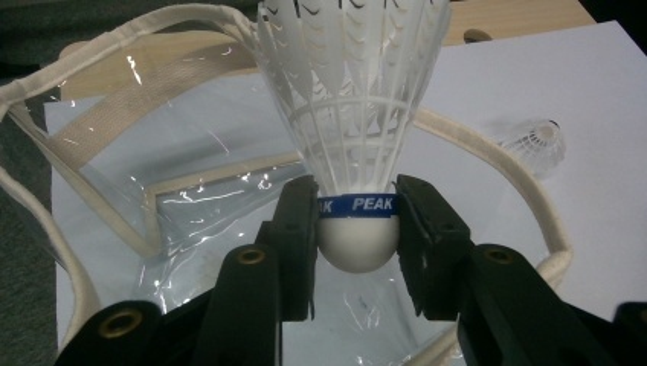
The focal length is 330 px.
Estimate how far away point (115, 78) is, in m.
0.36
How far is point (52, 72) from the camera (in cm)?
20.2
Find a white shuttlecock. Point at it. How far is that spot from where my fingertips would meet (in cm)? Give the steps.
Where the fingertips would meet: at (352, 204), depth ≈ 11.4 cm
White shuttlecock: at (533, 141), depth ≈ 40.1 cm
Ahead = object depth - fingertip depth = 40.1 - 11.4 = 28.7 cm
Right of the fingertips ≈ 24.5 cm
Down from the fingertips ≈ -5.9 cm
Total distance = √(ahead² + right² + down²) = √(28.7² + 24.5² + (-5.9)²) = 38.2 cm
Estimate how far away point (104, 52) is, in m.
0.22
